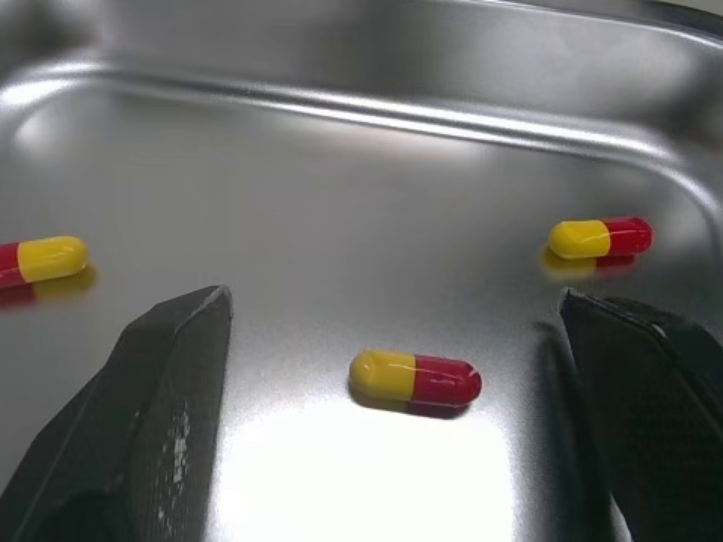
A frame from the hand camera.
Pixel (113, 288) and pixel (443, 151) differ in depth, and the closer of them is pixel (113, 288).
The Euclidean distance from pixel (113, 288) to pixel (321, 288) measures 37 millimetres.
From where the picture was taken, pixel (225, 309) is about 99 millimetres away.
